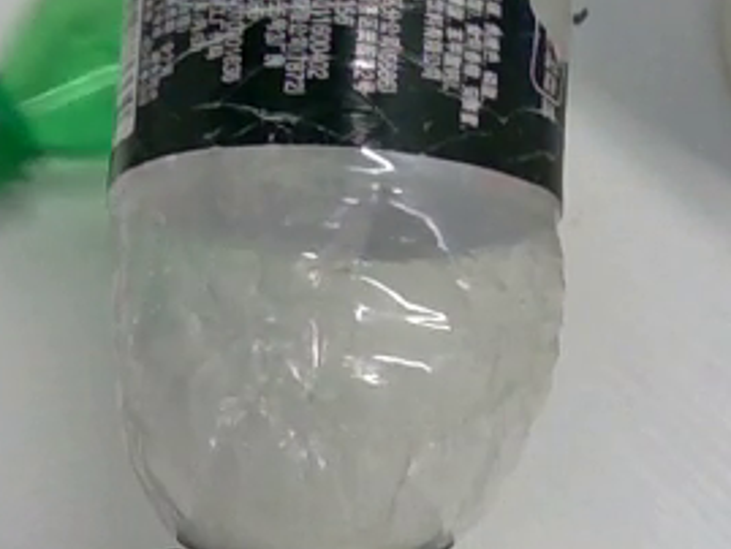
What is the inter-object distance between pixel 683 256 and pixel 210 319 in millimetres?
199

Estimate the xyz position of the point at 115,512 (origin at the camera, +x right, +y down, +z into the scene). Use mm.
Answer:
(-62, 58, 256)

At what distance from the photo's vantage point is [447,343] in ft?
0.422

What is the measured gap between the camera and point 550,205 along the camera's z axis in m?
0.142

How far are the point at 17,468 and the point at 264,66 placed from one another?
0.166 m

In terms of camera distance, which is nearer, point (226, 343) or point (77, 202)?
point (226, 343)

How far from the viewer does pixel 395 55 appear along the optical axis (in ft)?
0.434

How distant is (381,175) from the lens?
0.424 ft

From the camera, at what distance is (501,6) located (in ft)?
0.457

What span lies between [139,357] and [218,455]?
1.8 cm

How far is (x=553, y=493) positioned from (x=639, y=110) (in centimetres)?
12.0

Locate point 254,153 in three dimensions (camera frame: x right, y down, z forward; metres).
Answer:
(-0.013, -0.014, 0.131)

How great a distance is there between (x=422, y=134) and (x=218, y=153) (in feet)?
0.081

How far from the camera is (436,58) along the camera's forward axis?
13.3 centimetres

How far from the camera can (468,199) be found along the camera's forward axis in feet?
0.432

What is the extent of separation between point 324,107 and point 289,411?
3.6cm

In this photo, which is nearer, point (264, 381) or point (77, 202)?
point (264, 381)

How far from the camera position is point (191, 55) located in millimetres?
136

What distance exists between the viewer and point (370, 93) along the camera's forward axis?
13.1 cm

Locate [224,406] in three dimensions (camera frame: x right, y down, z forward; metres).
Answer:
(-0.017, 0.016, 0.128)
